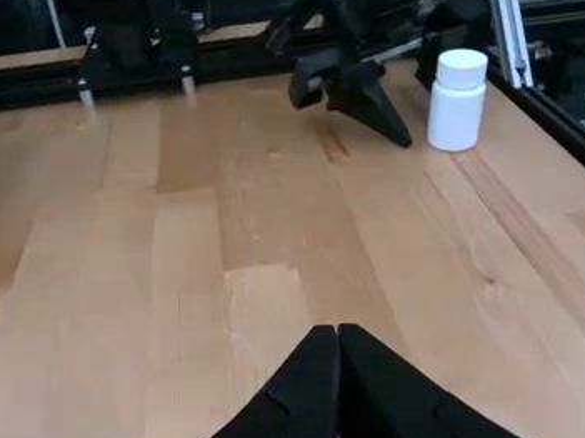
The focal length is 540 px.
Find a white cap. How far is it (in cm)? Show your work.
Position in the image: (460, 62)
Opposite edges: (437, 69), (485, 69)
Size in the image = 485 − 437 = 48 px
Physical size ≈ 3.5 cm
Depth = focal length × physical size / size in the image = 540 × 3.5 / 48 = 39.4 cm
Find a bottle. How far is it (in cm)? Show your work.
Position in the image: (457, 100)
Opposite edges: (452, 150), (463, 49)
Size in the image = √((463 − 452)² + (150 − 49)²) = 102 px
Physical size ≈ 7.7 cm
Depth = focal length × physical size / size in the image = 540 × 7.7 / 102 = 40.8 cm
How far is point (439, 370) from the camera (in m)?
0.280
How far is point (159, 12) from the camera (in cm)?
56.1
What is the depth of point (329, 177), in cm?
42.7
